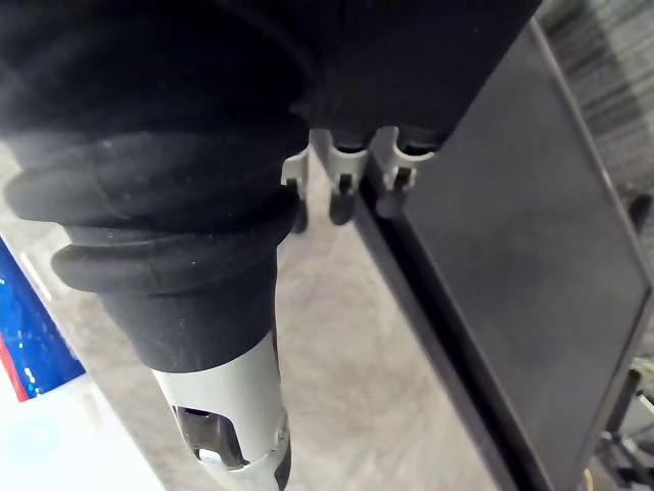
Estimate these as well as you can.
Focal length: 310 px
**Question:** what depth is the spot at pixel <102, 291> at
Report lengths in cm. Write numbers in words.
**Answer:** six centimetres

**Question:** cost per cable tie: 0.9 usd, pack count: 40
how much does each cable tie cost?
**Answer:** 0.9 usd

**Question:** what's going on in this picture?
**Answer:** it's a close-up looking down past a wrinkled black sleeve with a pale grey end, over a mottled light surface with a dark flat panel on one side and a shiny blue and red item on the other.

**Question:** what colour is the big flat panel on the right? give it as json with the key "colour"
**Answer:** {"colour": "dark grey"}

**Question:** Length of the straight line joining the spot at pixel <429, 68> and the spot at pixel <259, 285>, in cm? Write numbers in words.
**Answer:** six centimetres

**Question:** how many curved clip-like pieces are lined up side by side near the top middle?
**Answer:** there are three of them.

